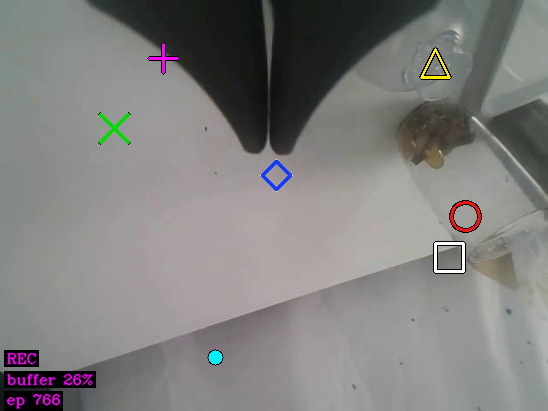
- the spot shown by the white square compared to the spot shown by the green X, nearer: the spot shown by the green X
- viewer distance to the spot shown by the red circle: 0.382m
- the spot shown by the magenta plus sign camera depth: 0.287m
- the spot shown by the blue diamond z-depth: 0.439m
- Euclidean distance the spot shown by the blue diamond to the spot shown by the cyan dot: 0.441m
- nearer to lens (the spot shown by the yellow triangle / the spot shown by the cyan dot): the spot shown by the yellow triangle
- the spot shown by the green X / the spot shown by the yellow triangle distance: 0.282m
